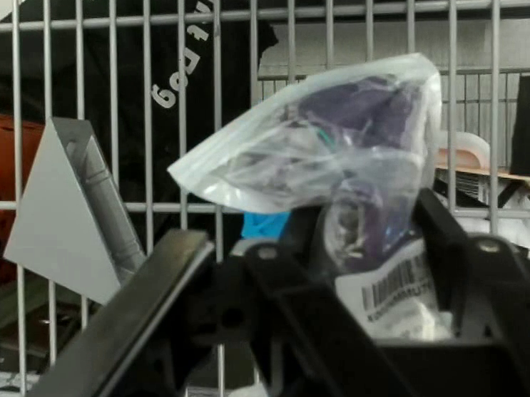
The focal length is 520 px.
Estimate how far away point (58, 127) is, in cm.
26.0
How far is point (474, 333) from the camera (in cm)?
10.5
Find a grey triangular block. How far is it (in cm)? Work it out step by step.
Pixel: (72, 244)
Edge pixels: (25, 189), (132, 225)
Apparent size = √((132 − 25)² + (225 − 189)²) = 113 px
Actual size ≈ 5.6 cm
Depth = focal length × actual size ÷ apparent size = 520 × 5.6 ÷ 113 = 25.8 cm
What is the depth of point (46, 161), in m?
0.26
